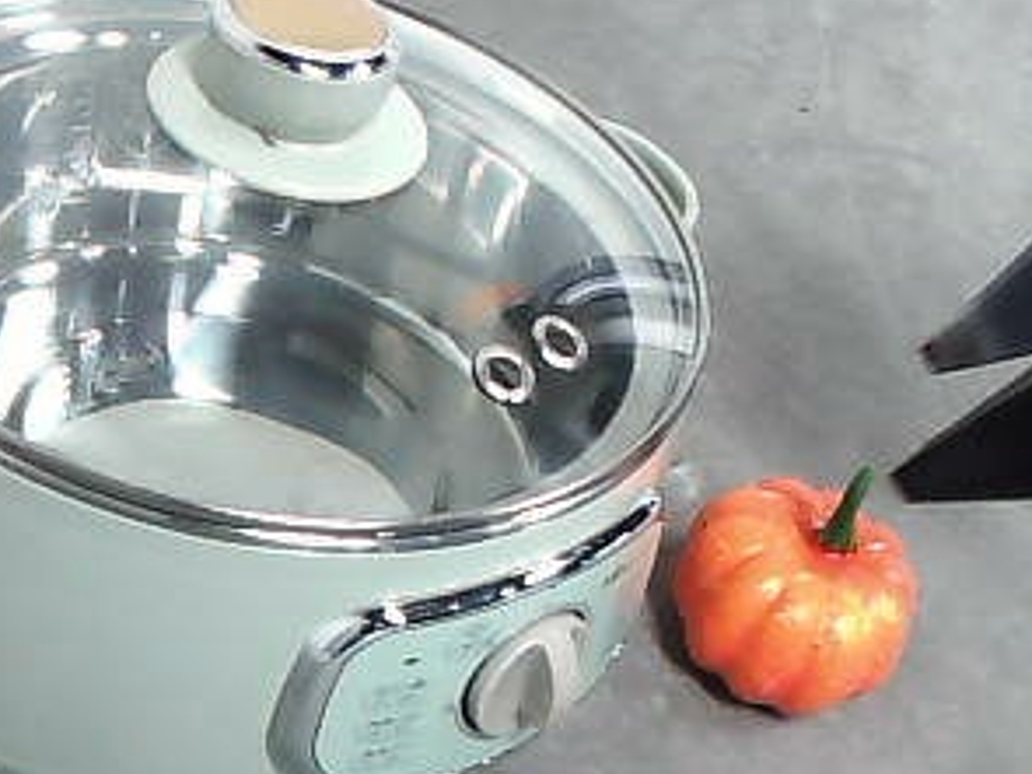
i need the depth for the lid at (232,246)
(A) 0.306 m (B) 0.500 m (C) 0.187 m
B
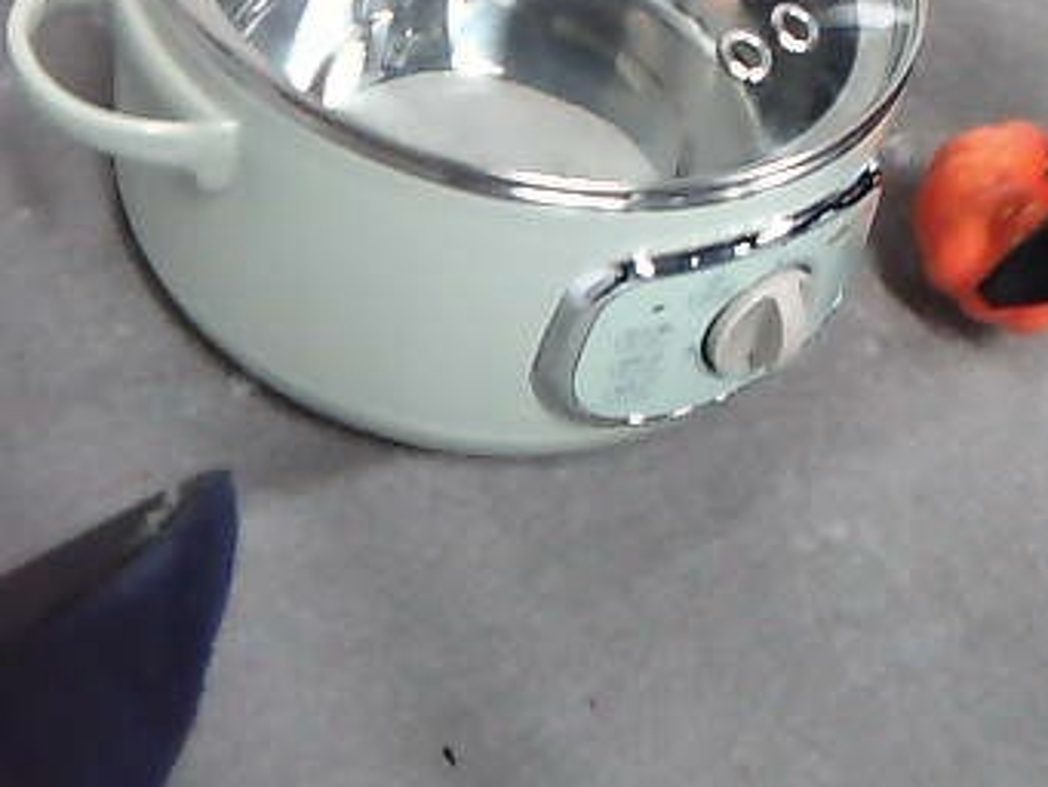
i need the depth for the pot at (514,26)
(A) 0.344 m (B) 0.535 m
B
